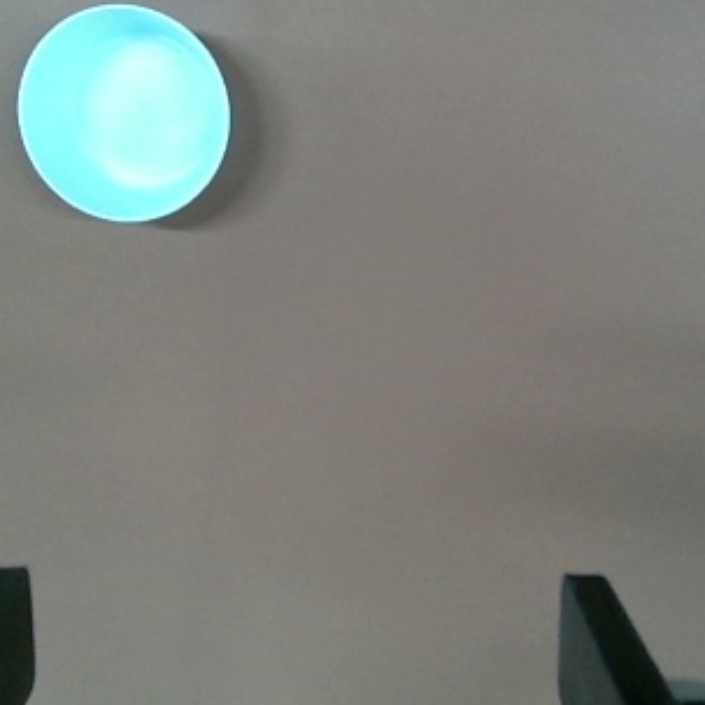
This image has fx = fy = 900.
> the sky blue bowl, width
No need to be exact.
Roughly 117 mm.
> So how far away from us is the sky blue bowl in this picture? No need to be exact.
Roughly 534 mm.
